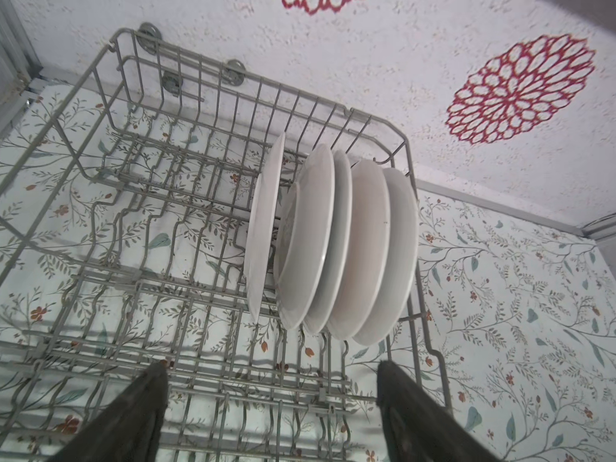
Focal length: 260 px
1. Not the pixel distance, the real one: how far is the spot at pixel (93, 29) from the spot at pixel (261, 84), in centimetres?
Approx. 25.0 cm
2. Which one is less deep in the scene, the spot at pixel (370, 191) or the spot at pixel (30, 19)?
The spot at pixel (370, 191)
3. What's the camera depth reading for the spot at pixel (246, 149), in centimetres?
Approx. 41.1 cm
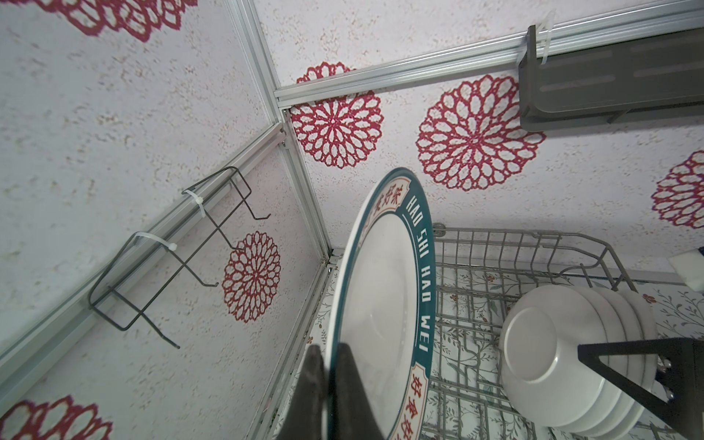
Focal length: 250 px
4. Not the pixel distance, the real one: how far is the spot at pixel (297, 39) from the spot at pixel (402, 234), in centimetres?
Approx. 43.6 cm
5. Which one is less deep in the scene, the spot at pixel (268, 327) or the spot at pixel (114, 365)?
The spot at pixel (114, 365)
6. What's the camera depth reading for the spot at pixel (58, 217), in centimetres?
Approx. 24.5 cm
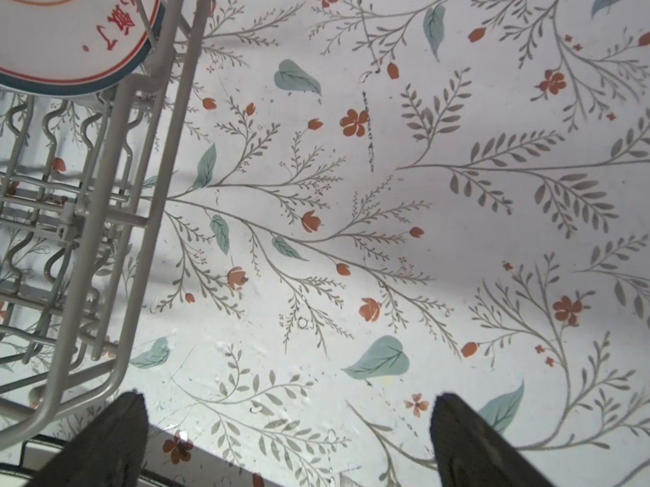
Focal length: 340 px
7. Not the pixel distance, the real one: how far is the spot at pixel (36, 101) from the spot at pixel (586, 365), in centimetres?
Approx. 36.0 cm
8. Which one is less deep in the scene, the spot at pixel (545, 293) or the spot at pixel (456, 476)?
The spot at pixel (456, 476)
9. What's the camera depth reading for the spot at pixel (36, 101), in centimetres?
Approx. 21.1 cm
